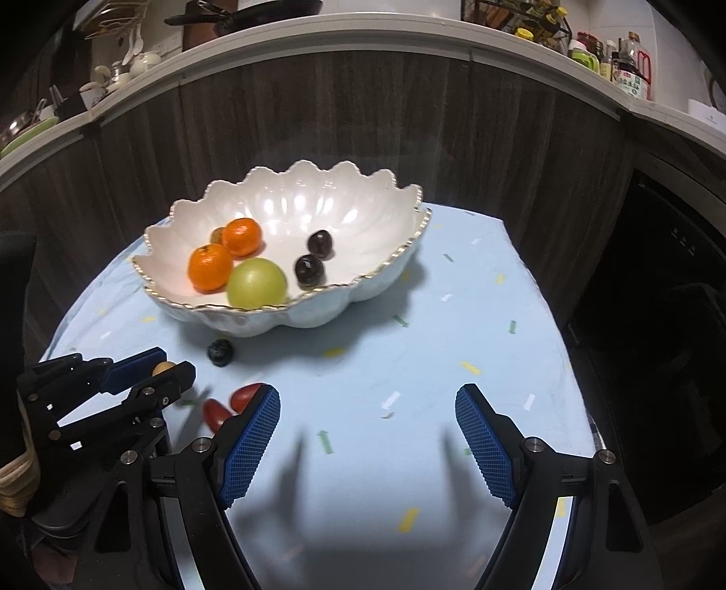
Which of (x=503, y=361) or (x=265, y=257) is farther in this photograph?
(x=265, y=257)

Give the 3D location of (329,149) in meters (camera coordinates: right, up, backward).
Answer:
(-0.074, 0.314, -0.470)

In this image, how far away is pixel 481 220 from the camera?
342 millimetres

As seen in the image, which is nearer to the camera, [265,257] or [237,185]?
[265,257]

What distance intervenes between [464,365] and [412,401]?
0.048 metres

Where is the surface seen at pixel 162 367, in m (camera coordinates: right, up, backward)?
(-0.132, -0.036, -0.143)

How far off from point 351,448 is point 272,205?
306mm

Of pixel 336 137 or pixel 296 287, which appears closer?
pixel 296 287

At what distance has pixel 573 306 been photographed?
1.997 ft

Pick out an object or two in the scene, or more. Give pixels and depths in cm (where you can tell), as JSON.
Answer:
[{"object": "tan fruit", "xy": [162, 368]}, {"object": "light blue cloth", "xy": [409, 345], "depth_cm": 20.5}, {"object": "dark wood-panelled counter wall", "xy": [363, 127], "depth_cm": 43.6}]

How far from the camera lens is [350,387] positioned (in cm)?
18.1

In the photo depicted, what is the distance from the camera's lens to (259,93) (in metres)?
0.385

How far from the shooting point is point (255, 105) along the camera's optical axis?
15.87 inches

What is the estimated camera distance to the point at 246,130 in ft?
1.446

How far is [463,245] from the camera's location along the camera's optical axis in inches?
11.93

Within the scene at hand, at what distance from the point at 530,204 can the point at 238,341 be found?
23.24 inches

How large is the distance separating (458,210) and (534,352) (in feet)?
0.811

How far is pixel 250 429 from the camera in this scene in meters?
0.082
